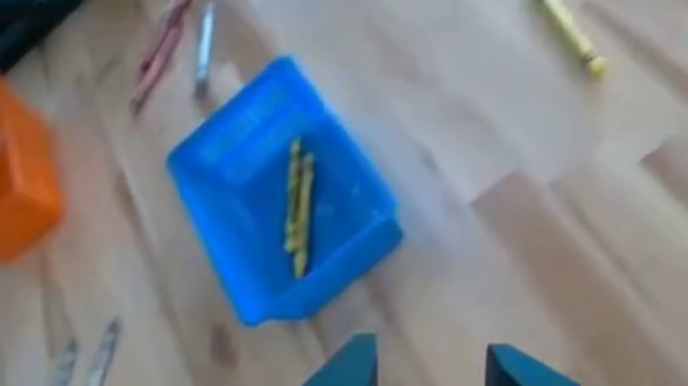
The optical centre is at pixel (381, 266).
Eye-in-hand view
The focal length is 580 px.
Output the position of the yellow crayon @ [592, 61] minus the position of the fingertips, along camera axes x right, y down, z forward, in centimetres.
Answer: (11.7, -14.6, 25.4)
